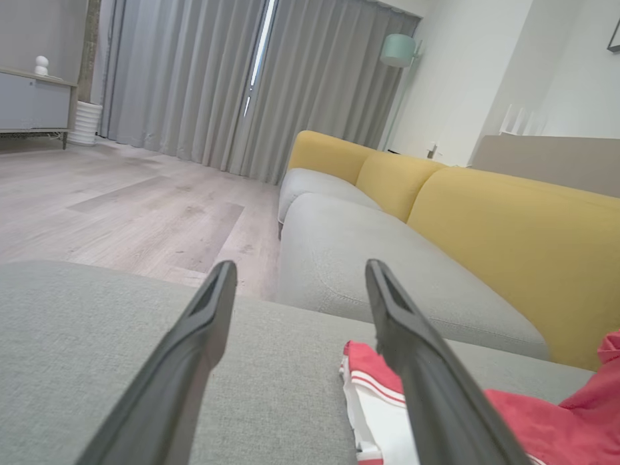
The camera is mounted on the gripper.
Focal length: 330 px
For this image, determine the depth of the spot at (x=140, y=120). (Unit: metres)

It's roughly 3.392 m from the lens.

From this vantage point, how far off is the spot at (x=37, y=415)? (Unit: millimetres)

It's 191 mm away.

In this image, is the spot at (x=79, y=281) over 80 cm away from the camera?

No.

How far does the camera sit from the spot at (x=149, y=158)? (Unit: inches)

The camera is 120.6 in from the spot at (x=149, y=158).

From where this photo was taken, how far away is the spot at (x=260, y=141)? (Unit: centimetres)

Somewhere near 357.5 cm.

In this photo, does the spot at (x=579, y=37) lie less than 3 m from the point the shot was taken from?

Yes.

